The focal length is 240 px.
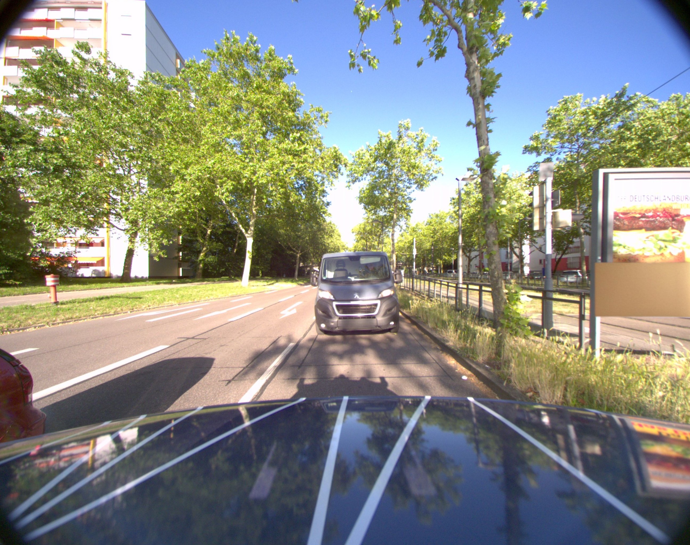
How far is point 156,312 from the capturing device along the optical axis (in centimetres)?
1140

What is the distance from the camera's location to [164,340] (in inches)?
259

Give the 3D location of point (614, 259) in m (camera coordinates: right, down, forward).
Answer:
(3.53, -0.20, 3.19)

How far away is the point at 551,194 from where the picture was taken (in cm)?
541

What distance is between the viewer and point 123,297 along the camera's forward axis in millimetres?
12936

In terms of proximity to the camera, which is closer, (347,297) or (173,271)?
(347,297)

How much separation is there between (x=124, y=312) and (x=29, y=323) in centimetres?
272

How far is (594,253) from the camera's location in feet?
10.8

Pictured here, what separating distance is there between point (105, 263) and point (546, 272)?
47.4 meters

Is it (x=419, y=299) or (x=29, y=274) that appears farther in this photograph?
(x=29, y=274)

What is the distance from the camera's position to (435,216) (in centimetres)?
4111

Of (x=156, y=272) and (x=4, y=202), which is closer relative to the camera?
(x=4, y=202)

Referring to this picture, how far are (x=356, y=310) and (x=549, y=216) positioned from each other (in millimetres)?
4818

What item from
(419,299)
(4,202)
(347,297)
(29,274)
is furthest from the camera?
(29,274)

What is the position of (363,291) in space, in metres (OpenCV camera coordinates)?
(0.39, 0.39, 5.61)

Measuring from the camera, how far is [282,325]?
818 centimetres

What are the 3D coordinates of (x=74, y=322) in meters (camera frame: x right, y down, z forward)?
(-9.81, 1.71, 8.75)

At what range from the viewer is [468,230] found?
32167 millimetres

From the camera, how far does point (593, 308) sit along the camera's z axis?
3232 millimetres

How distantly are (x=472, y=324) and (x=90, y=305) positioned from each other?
15614mm

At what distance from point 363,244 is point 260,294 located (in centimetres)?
3624

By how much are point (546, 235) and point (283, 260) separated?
5355cm

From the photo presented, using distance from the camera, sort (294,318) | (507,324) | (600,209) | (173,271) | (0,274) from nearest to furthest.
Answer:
(600,209) → (507,324) → (294,318) → (0,274) → (173,271)
